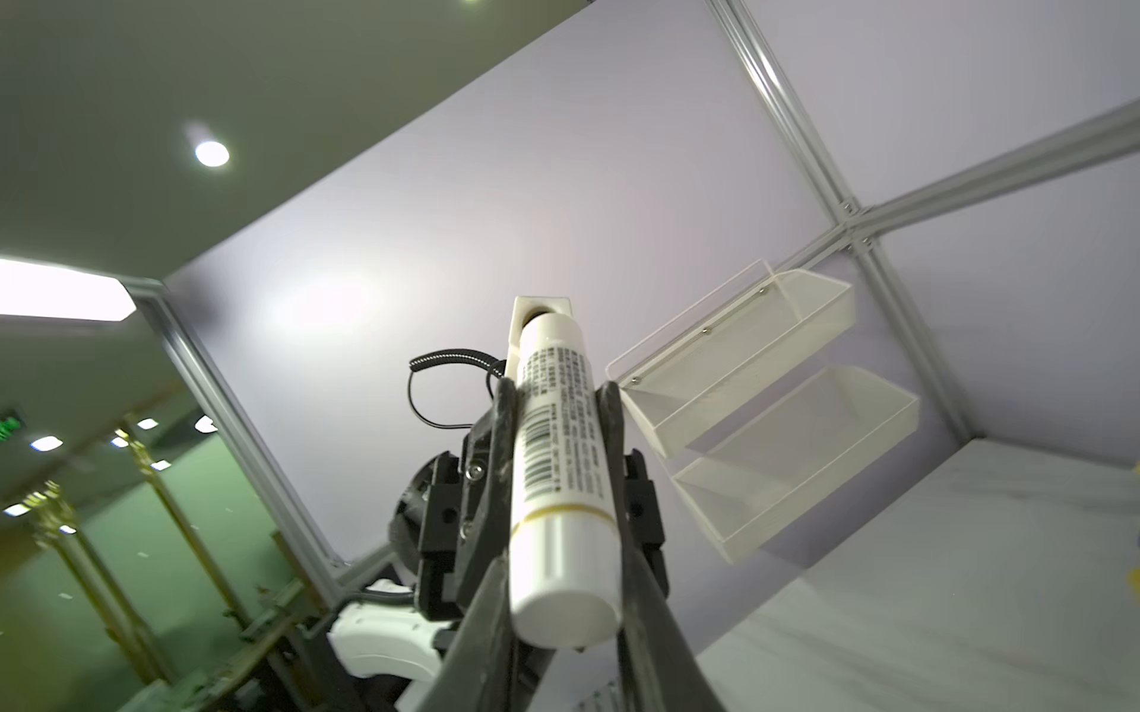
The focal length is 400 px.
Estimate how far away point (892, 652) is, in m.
0.482
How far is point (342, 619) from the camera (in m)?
0.379
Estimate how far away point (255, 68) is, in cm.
139.5
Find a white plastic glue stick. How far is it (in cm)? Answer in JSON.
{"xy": [564, 525], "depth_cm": 8.5}
